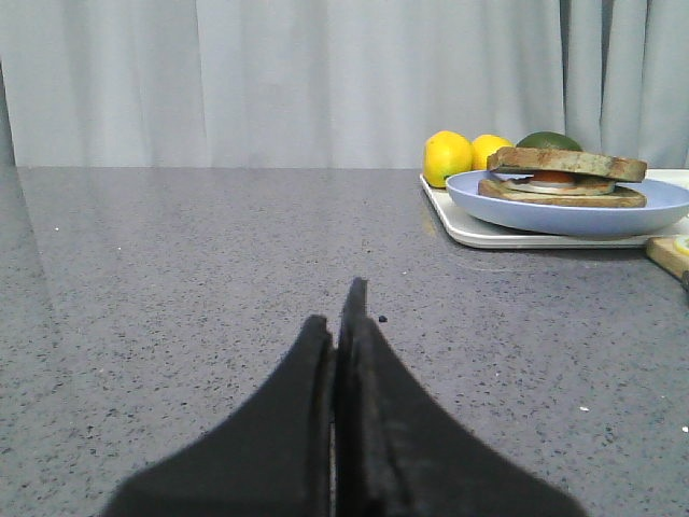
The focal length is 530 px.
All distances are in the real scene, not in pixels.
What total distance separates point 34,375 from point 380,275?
9.35 inches

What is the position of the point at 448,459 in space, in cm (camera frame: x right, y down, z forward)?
(1.3, 2.8, 6.6)

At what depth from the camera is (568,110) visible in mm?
754

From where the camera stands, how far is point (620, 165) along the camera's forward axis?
485 millimetres

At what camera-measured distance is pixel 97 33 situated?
2.357 ft

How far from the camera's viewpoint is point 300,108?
754 millimetres

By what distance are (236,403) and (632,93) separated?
72.0 centimetres

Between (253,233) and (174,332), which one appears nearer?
(174,332)

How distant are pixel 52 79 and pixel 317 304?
0.60m

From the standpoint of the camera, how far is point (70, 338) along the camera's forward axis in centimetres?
32.6

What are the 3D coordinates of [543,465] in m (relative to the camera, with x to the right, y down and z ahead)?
(0.084, 0.098, 0.226)

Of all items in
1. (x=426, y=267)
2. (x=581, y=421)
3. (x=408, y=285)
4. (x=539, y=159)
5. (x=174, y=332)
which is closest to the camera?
(x=581, y=421)

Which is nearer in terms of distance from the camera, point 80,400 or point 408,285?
point 80,400

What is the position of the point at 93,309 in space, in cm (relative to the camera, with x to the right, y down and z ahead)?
(-17.2, 5.1, 36.2)

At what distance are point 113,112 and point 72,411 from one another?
1.950ft

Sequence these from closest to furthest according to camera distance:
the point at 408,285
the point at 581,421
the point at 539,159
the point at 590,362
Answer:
the point at 581,421 → the point at 590,362 → the point at 408,285 → the point at 539,159

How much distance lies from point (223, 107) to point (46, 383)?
538mm

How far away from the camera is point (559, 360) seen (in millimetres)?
301

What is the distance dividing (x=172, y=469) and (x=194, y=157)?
762 millimetres

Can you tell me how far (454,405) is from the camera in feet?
0.86

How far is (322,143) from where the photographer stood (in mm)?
774

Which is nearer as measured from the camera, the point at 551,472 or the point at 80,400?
the point at 551,472

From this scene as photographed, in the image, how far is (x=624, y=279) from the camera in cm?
40.5
